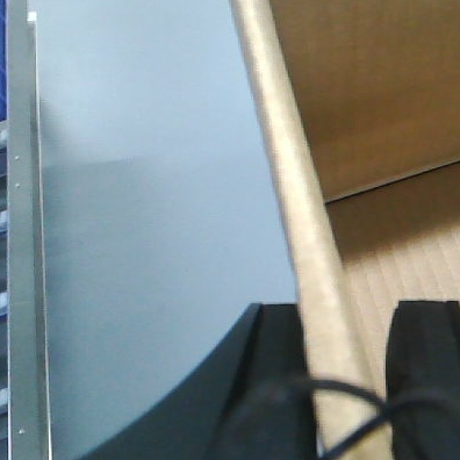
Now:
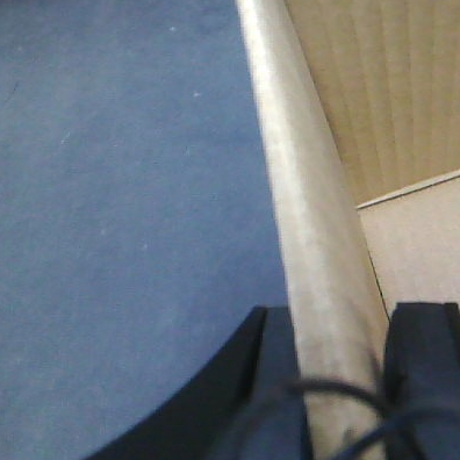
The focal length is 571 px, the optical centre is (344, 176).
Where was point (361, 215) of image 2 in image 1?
hidden
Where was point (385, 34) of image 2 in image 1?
[351, 32]
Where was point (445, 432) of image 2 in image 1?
on the gripper
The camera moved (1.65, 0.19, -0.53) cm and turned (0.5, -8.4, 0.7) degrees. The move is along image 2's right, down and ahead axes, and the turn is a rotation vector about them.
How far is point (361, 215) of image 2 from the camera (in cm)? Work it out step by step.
Match in image 1: hidden, so can't triangulate
Depth by eye ~ 33.3 cm
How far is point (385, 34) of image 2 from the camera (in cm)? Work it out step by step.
Match in image 1: (351, 32)
Lens distortion: small
Corrected for the turn = (351, 32) rotated by (-0.5, 8.4, -0.7) degrees = (434, 35)
Shift in x = 434 - 385 = 49 px
Pixels from centre = 434 - 344 = 90 px
Depth = (focal length * move right - pixels from centre * move ahead) / shift = (571 * 1.65 - 90 * (-0.53)) / 49 = (942.15 - (-47.7)) / 49 = 989.85 / 49 = 20.2 cm
